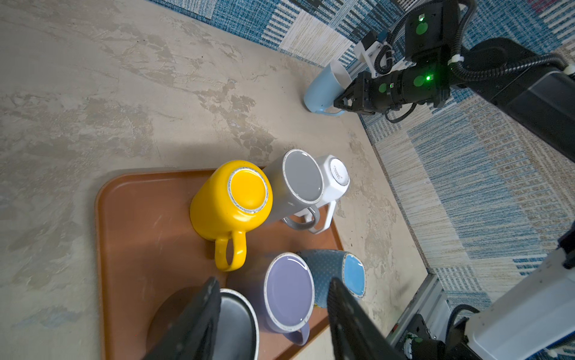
**Give the straight-line distance between the orange tray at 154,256 and the tool tip. Tell me briefly.**
Close to 20.8 centimeters.

**Say whether the yellow mug is less than 7 centimeters from the pincer tips.**
no

**What is the depth gap between the gripper fingertips and the handle at 238,235, along the approach direction only? Tell me briefly.**
Roughly 11.0 centimeters.

**lateral offset of the handle at 238,235 from the gripper fingers? Tell me briefly.**
From here, 4.0 centimeters left.

